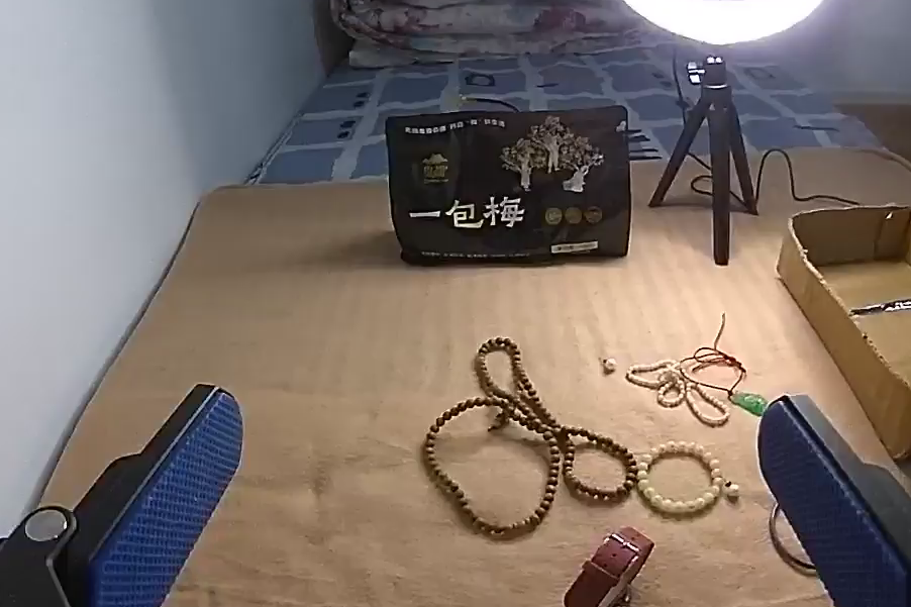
Horizontal move in the image needed to bring the black tripod at pixel (708, 79) to the dark snack bag at pixel (534, 188): left.
toward the black tripod at pixel (708, 79), the camera-relative depth direction for the red watch at pixel (613, 567): farther
the depth move for the red watch at pixel (613, 567) to reach the dark snack bag at pixel (534, 188), relative to the camera, is farther
Along the image's vertical axis, the black tripod at pixel (708, 79) is displaced from the red watch at pixel (613, 567) in this direction: up.
The vertical direction in the picture that takes the dark snack bag at pixel (534, 188) to the black tripod at pixel (708, 79) is up.
